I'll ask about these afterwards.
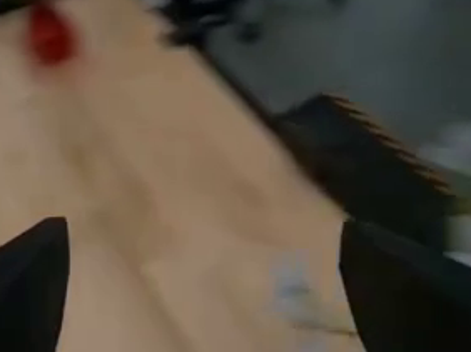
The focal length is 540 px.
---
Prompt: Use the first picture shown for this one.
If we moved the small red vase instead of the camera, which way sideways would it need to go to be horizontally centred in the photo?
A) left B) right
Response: B)

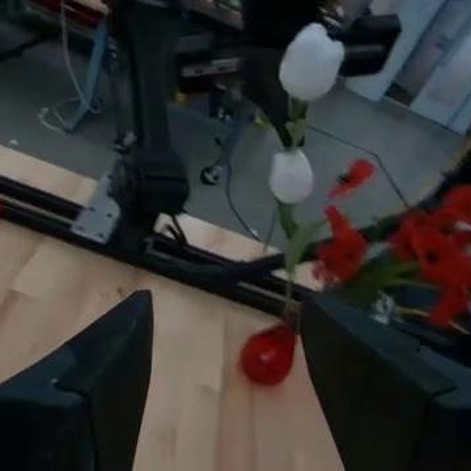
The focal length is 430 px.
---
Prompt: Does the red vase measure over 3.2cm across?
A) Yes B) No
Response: A)

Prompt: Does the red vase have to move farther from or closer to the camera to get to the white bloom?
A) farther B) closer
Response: B)

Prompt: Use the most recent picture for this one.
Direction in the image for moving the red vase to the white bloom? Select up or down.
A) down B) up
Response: B)

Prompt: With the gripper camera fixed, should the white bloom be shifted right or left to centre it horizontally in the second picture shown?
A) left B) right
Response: A)

